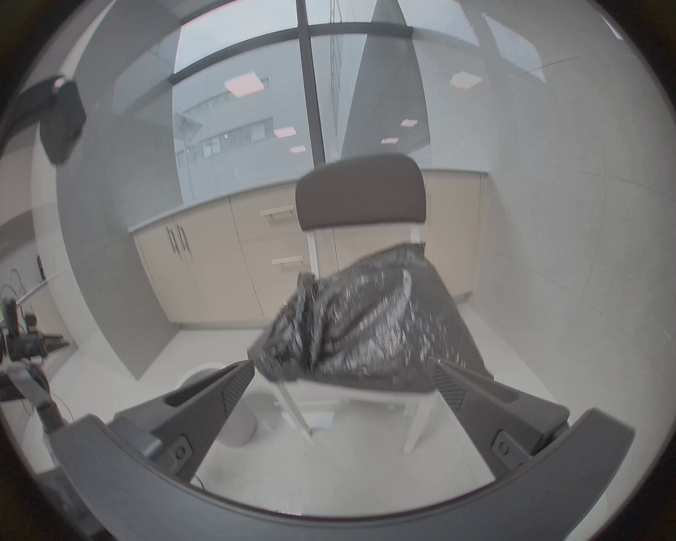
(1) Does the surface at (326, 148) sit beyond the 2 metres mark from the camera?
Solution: no
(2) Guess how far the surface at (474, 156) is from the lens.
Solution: About 72.7 centimetres.
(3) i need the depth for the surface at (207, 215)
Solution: Around 74.1 centimetres.
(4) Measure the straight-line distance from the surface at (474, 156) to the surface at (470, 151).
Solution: Estimated: 4.6 centimetres.
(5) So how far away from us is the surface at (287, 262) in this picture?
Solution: The depth is 84.8 centimetres.
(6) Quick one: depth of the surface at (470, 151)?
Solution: Looks like 74.8 centimetres.
